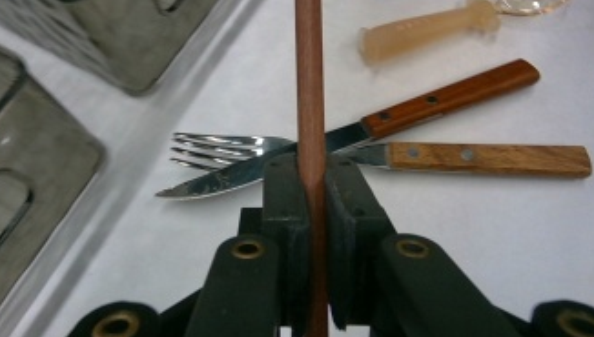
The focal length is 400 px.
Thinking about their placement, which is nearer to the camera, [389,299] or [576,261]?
[389,299]

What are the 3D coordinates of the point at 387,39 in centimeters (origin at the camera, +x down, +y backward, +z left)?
(-6.9, -21.0, -4.7)

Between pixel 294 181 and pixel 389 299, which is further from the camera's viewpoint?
pixel 294 181

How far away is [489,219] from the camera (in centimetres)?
19.7

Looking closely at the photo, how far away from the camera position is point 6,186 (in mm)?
142

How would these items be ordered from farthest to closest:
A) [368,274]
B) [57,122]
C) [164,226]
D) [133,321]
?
[164,226] > [57,122] > [368,274] > [133,321]

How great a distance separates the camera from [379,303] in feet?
0.24

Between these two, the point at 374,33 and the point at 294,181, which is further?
the point at 374,33

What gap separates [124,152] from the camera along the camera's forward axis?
200 mm

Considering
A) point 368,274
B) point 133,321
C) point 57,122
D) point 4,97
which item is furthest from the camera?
point 57,122

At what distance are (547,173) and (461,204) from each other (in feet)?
0.14

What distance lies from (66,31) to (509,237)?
0.745 ft

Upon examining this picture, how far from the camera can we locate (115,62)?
0.18 meters

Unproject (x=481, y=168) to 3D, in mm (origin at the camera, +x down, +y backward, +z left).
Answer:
(0, -193, -88)

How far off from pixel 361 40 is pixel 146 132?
0.13 metres

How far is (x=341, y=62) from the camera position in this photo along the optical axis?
223 mm

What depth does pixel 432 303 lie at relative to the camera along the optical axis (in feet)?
0.19

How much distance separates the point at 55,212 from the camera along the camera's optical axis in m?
0.18

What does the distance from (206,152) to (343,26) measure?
10.9 cm

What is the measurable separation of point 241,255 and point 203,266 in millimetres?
123

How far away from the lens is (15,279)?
6.78 inches

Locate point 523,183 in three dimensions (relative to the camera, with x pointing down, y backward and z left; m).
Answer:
(0.007, -0.203, -0.113)

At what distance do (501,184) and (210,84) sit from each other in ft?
0.53
